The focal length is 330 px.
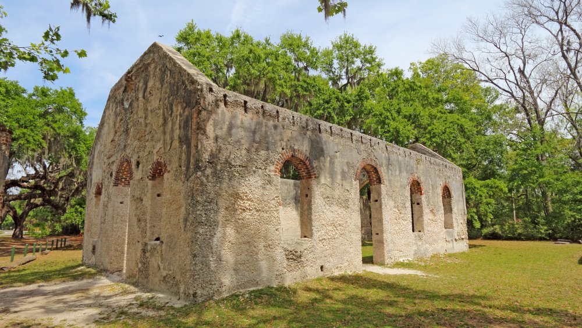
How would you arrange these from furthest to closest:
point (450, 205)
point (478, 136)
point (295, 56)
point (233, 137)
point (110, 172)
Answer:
point (295, 56)
point (478, 136)
point (450, 205)
point (110, 172)
point (233, 137)

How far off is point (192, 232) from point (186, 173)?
1237 millimetres

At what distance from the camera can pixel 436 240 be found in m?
14.1

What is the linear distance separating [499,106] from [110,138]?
26651 mm

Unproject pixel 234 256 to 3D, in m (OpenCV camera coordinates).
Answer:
(-1.16, 1.90, 6.87)

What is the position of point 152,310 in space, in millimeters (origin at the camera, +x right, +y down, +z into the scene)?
(-2557, 2701, 6152)

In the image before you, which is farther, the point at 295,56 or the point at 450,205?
the point at 295,56

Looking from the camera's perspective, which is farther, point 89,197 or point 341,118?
point 341,118

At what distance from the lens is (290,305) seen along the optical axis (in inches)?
253

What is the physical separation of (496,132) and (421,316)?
2396cm

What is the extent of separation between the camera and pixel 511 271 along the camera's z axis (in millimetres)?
10492

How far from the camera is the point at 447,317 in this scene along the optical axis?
5570mm

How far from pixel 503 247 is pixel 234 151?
1737 centimetres

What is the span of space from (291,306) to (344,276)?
10.2 ft

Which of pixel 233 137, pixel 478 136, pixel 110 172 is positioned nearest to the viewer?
pixel 233 137

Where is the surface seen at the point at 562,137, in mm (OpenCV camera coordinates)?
(22034, -2125, 27109)

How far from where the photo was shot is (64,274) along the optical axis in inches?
412

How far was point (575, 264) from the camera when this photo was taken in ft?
38.1

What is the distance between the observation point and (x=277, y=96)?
958 inches

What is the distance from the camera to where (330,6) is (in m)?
6.22

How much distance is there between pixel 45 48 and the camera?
571 centimetres

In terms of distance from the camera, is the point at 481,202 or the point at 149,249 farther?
the point at 481,202

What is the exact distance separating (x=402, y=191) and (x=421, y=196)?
1.75 metres
